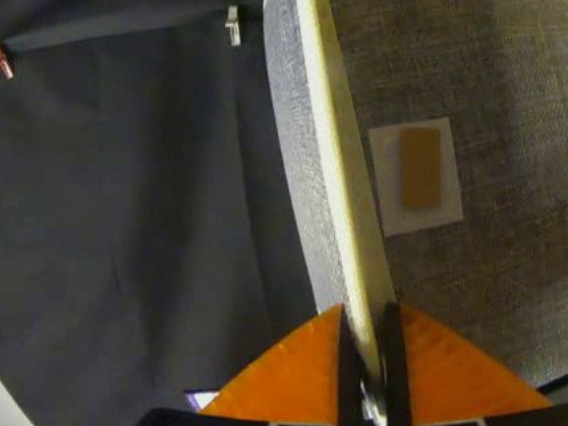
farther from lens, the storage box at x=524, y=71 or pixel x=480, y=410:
storage box at x=524, y=71
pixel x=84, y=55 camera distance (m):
1.127
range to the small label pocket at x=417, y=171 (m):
0.141
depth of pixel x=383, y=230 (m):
0.143
